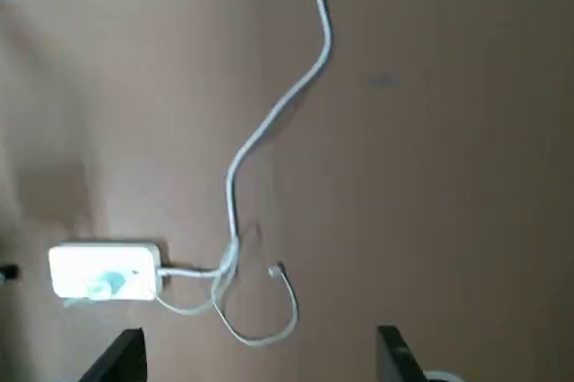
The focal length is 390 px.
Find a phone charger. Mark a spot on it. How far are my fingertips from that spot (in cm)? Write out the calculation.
Where the fingertips would meet: at (264, 330), depth ≈ 15.6 cm
Phone charger: at (96, 272), depth ≈ 64.1 cm
Forward = object depth - fingertip depth = 64.1 - 15.6 = 48.5 cm
Right of the fingertips ≈ -30.2 cm
Down from the fingertips ≈ 7.5 cm
Distance = √(forward² + right² + down²) = √(48.5² + (-30.2)² + 7.5²) = 57.6 cm
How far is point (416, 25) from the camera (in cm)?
55.5
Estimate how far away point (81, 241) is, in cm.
66.6
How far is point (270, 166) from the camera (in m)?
0.612
